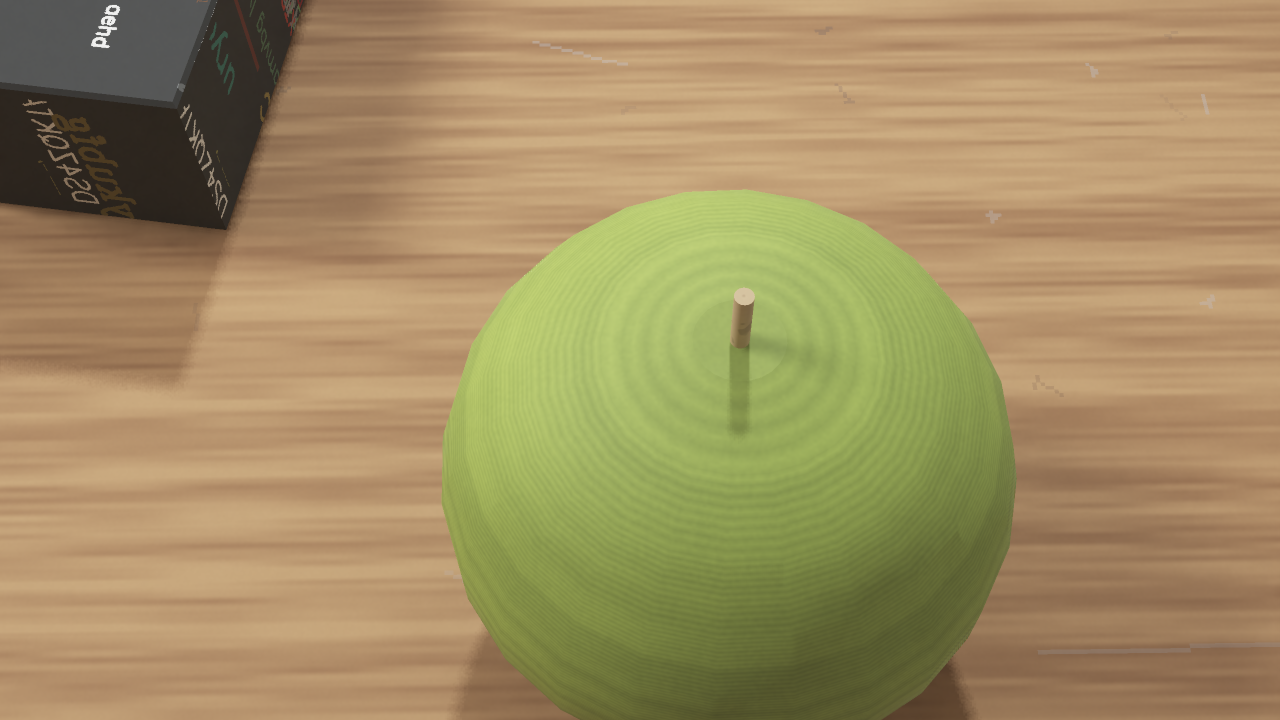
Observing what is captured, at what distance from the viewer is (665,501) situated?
7.41 inches

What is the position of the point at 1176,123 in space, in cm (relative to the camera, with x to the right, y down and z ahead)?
(10.7, -4.7, 30.8)

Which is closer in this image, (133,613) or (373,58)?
(133,613)

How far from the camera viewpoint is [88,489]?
10.56 inches

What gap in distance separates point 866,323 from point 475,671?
0.313 ft

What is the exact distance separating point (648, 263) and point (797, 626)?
1.99 inches

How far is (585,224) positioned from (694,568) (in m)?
0.12

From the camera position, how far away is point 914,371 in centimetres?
19.7

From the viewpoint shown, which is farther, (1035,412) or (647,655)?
(1035,412)

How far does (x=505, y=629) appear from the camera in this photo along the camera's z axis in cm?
20.7

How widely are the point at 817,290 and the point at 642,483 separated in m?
0.04

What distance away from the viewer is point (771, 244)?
204mm

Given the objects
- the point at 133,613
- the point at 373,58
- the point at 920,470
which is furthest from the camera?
the point at 373,58

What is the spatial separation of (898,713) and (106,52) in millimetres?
175

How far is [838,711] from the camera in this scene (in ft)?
0.66

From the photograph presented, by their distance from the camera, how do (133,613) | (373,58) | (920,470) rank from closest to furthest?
(920,470), (133,613), (373,58)

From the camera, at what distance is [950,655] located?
0.21 meters

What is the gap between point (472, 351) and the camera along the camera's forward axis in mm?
219

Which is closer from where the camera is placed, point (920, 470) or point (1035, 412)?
point (920, 470)

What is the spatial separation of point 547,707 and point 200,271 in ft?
0.35

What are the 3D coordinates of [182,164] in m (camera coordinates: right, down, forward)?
(-0.082, -0.035, 0.277)

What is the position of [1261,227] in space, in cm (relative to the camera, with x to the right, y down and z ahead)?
(11.9, -2.5, 29.5)

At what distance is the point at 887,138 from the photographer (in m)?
0.31
